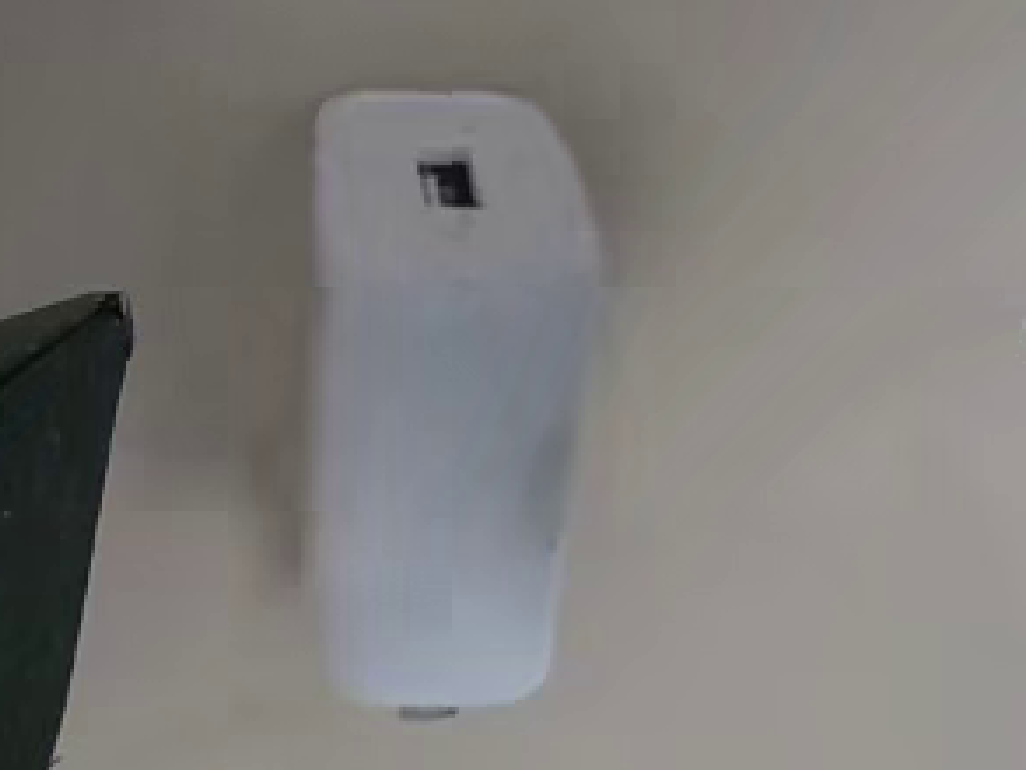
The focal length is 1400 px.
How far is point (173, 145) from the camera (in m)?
0.125
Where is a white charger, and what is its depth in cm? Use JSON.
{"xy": [449, 404], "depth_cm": 10.7}
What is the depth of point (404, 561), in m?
0.116
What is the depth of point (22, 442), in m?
0.081
